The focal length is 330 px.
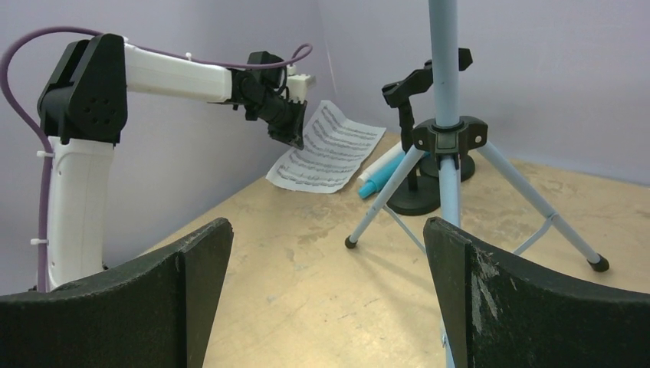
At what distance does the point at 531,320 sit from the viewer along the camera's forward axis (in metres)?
0.071

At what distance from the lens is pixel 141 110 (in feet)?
2.186

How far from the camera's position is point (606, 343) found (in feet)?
0.180

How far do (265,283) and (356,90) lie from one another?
0.611 meters

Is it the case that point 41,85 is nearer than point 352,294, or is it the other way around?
point 352,294

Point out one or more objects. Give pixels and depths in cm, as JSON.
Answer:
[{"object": "music rack", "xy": [444, 153], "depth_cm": 26.6}]

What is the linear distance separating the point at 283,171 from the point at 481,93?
1.584 feet

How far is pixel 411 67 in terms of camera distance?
2.537ft

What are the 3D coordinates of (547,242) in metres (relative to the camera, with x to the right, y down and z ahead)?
(0.319, 0.078, 0.487)

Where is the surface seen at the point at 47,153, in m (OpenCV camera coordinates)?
(-0.338, -0.043, 0.392)

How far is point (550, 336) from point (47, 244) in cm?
50.9

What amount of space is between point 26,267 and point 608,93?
105.8cm

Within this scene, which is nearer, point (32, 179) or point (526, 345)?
point (526, 345)

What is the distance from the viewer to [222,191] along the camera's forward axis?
2.744 ft

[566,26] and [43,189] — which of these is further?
[566,26]

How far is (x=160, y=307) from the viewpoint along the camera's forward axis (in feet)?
0.286

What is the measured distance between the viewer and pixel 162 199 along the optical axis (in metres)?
0.741

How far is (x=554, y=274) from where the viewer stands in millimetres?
85
